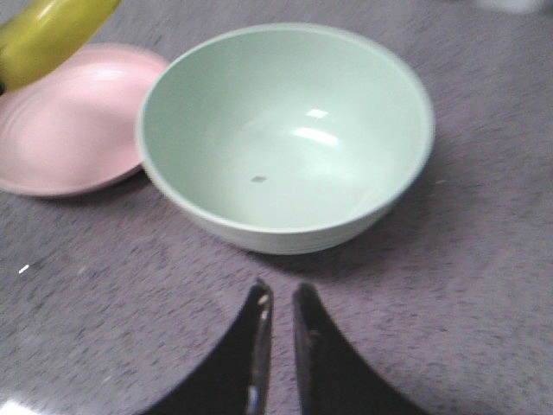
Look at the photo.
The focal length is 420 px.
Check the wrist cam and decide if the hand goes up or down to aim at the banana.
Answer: Up
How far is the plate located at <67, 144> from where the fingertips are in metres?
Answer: 0.353 m
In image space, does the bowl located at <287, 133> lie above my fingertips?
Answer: Yes
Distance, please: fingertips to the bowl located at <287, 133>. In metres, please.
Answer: 0.277 m
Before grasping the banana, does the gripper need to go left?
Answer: Yes
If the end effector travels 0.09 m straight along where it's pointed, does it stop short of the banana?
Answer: Yes
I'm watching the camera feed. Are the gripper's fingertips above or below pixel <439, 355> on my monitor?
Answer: Above
